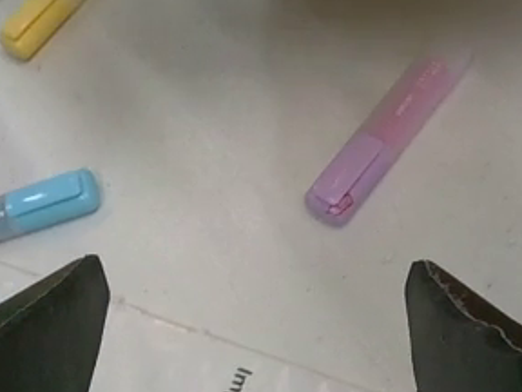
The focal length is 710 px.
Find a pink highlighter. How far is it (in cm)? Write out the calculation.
Pixel: (343, 187)
Edges: (370, 115), (407, 145)
Apparent span = √((407 - 370)² + (145 - 115)²) = 48 px
Actual span ≈ 2.3 cm
Distance = focal length × actual span / apparent span = 710 × 2.3 / 48 = 34.0 cm
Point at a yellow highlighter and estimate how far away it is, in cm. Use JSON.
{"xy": [49, 8], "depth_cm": 41.7}
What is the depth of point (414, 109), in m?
0.349
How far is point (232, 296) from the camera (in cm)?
33.6
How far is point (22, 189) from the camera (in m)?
0.363
